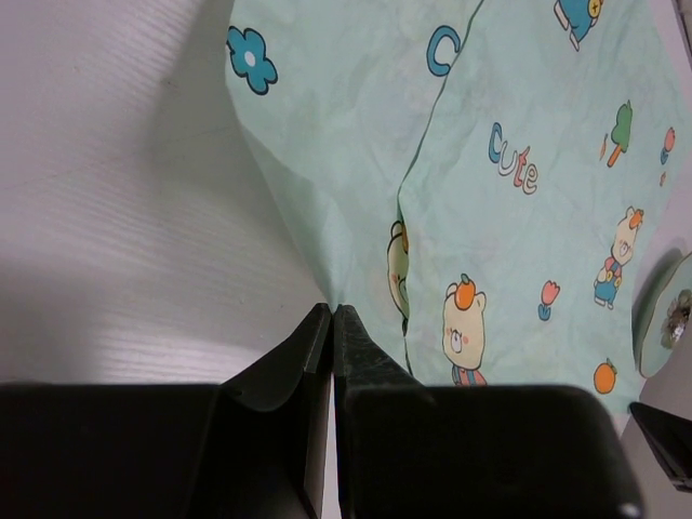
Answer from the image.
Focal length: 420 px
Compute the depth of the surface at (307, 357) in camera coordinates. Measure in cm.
Approx. 9.4 cm.
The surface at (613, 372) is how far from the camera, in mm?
Approx. 541 mm.
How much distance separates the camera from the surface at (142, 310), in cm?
Approx. 17.9 cm.
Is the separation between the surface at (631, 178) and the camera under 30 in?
Yes.
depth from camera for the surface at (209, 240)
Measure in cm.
Approx. 18.8 cm.
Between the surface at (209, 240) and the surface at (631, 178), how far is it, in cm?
Approx. 44.8 cm.
